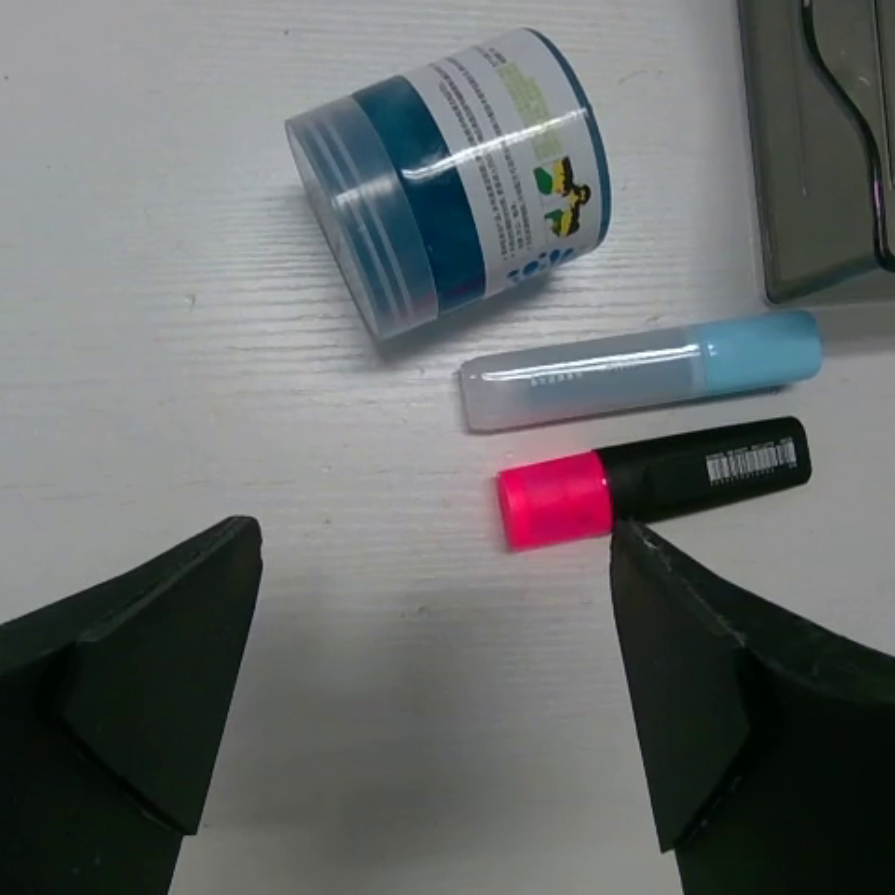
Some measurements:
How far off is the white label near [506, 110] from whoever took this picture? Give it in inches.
7
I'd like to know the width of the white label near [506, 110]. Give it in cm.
3
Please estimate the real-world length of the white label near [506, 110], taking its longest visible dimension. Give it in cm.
6
